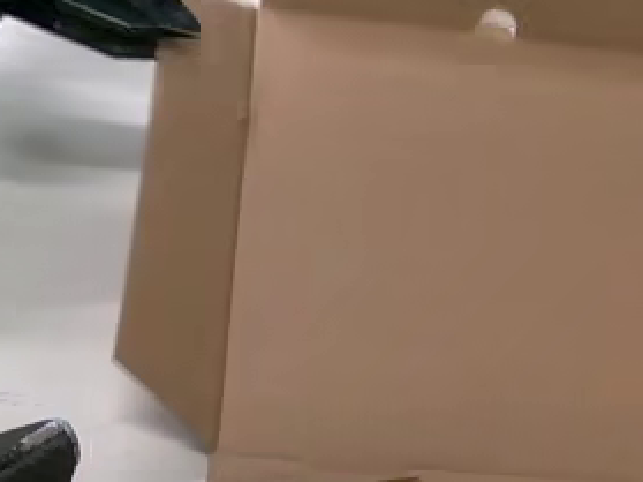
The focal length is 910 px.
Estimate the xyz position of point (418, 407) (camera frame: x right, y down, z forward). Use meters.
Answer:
(0.032, 0.056, 0.299)

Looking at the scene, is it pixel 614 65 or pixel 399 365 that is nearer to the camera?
pixel 399 365

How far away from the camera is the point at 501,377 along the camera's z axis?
0.311m

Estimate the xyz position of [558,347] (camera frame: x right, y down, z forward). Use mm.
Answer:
(84, 38, 321)

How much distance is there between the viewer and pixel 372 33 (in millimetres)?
394

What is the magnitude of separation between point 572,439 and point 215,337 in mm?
125

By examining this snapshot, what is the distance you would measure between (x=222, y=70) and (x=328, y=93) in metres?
0.044

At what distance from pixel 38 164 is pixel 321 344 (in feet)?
0.496

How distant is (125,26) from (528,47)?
173 mm

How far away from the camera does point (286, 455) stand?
0.282 m

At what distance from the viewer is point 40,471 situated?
86mm

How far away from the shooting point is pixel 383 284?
32.6 cm

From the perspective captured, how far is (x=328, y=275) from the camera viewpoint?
1.066 ft

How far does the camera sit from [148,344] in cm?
28.8

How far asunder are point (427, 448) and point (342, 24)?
0.189 m

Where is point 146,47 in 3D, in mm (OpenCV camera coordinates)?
(-65, -70, 346)

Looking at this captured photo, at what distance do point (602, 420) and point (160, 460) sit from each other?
0.490 ft

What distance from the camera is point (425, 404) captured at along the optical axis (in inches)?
11.79

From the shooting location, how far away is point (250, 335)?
30.6 cm
